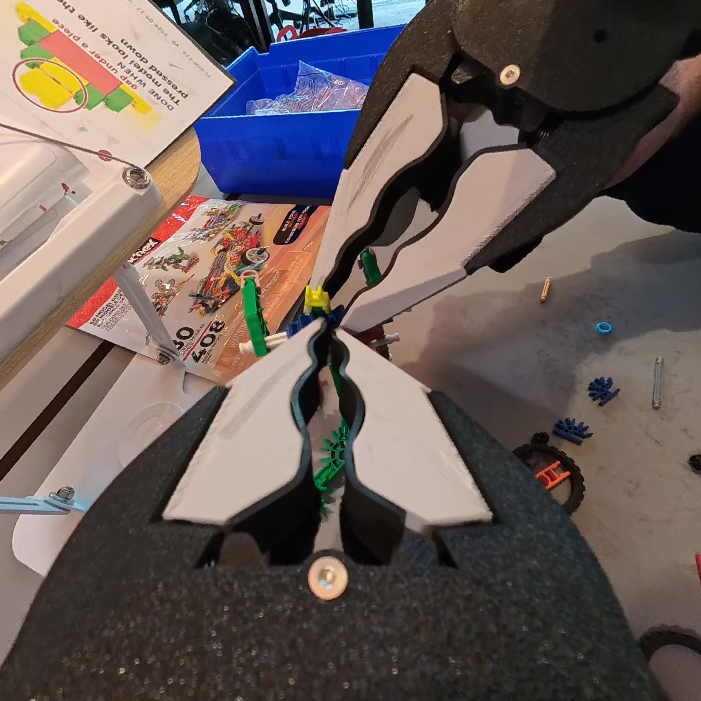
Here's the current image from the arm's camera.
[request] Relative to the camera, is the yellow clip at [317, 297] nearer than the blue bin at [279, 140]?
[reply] Yes.
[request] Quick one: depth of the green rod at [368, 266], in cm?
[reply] Around 16.9 cm.
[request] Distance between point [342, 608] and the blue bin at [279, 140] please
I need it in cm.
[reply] Around 44.1 cm.
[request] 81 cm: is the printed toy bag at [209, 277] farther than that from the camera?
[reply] No.
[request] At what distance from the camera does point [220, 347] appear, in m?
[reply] Around 0.315 m.
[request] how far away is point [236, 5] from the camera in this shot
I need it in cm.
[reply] Around 256.0 cm.
